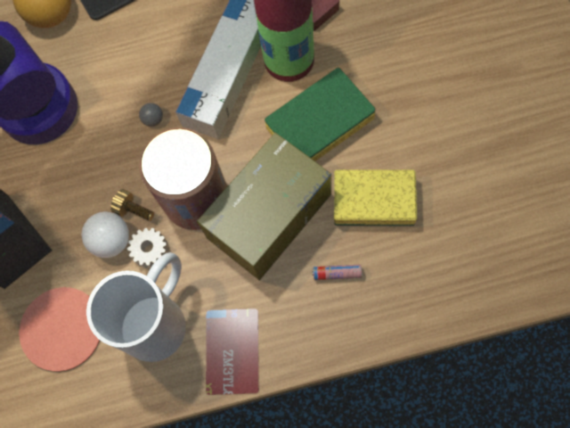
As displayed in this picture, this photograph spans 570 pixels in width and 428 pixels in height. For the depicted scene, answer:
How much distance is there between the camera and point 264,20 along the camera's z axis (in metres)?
0.739

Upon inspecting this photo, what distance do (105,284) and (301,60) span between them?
0.325 metres

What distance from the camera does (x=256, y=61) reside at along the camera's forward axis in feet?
2.820

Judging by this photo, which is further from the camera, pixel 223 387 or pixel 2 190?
pixel 2 190

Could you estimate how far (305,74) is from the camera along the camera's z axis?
0.846m

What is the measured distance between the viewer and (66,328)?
77.1 centimetres

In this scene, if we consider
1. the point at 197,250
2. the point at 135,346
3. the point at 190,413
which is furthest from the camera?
the point at 197,250

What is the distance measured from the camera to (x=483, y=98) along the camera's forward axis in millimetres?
827

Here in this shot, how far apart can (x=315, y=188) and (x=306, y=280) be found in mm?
103

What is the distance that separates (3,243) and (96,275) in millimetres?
109

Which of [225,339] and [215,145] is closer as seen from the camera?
[225,339]

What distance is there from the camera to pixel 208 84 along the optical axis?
810mm

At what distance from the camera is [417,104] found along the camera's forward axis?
0.830 m

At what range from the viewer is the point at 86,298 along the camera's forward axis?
78.0 cm

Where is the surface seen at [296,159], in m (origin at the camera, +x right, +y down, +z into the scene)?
(0.011, -0.056, 0.749)

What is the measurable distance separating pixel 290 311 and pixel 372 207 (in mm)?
138

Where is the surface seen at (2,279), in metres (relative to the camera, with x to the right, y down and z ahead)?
(-0.296, 0.069, 0.771)
